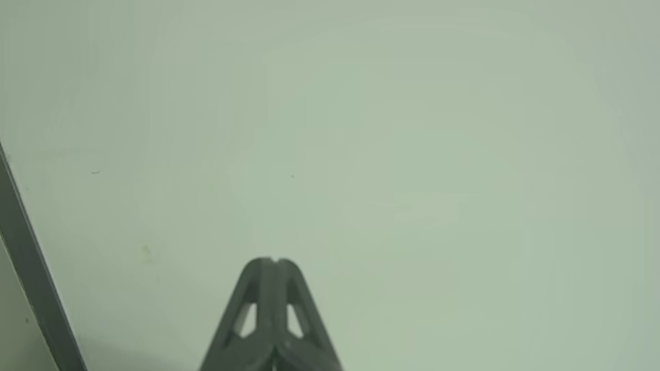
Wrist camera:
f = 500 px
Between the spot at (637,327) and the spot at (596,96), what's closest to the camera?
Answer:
Going with the spot at (596,96).
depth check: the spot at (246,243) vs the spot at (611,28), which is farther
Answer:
Looks like the spot at (246,243).
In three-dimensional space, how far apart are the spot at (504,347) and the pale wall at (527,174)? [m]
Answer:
Straight line: 0.258m.
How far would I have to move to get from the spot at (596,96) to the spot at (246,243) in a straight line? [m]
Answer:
The distance is about 0.447m.
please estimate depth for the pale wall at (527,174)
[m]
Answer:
I'd estimate 0.622m.
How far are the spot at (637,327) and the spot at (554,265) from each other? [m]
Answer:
The distance is about 0.156m.
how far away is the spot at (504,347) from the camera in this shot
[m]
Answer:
That's 0.709m.
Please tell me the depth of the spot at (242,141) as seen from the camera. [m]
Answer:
Estimated at 0.619m.
